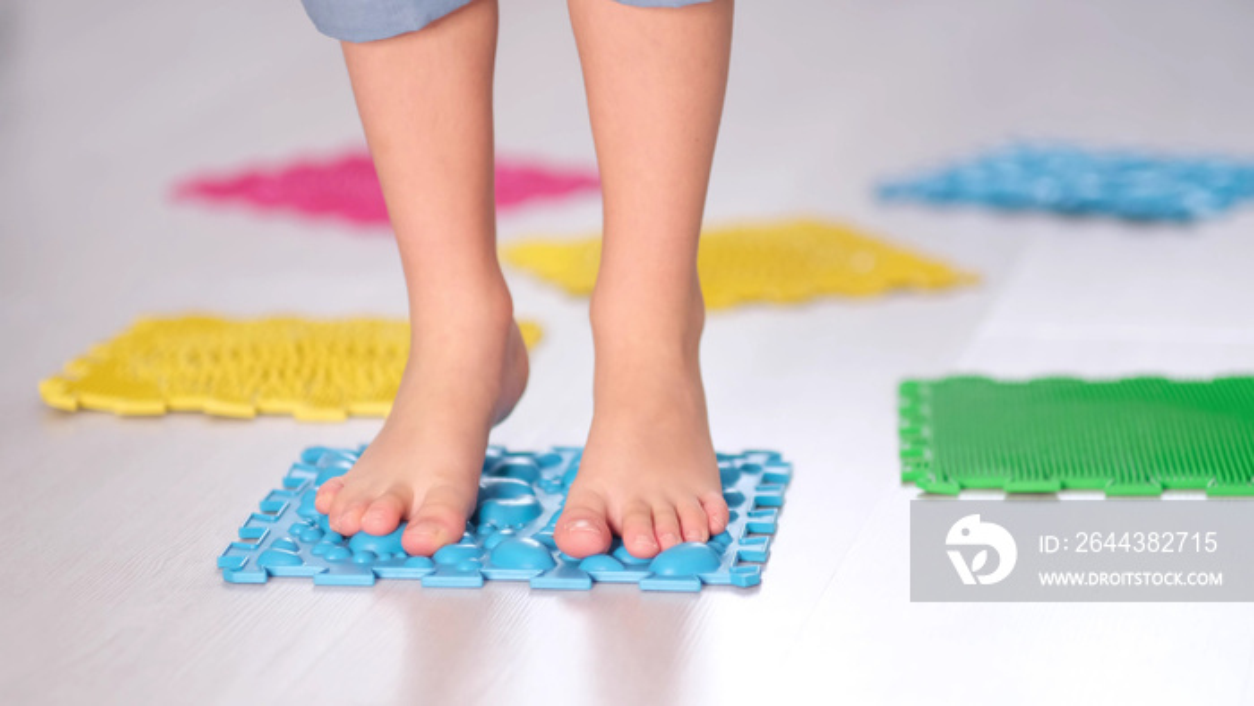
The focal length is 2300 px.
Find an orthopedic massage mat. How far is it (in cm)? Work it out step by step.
Pixel: (504, 533)
Endpoints: (219, 559), (773, 527)
Span in the image = sqrt((773 - 219)**2 + (559 - 527)**2) = 555 px
Actual span ~ 24.2 cm
Depth = focal length * actual span / span in the image = 2300 * 24.2 / 555 = 100.3 cm
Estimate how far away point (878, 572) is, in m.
0.980
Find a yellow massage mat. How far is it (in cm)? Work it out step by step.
Pixel: (244, 370)
Endpoints: (40, 384), (538, 337)
Span in the image = sqrt((538 - 40)**2 + (384 - 337)**2) = 500 px
Actual span ~ 27.4 cm
Depth = focal length * actual span / span in the image = 2300 * 27.4 / 500 = 126.0 cm
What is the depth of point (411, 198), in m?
1.038
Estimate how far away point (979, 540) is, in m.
0.994
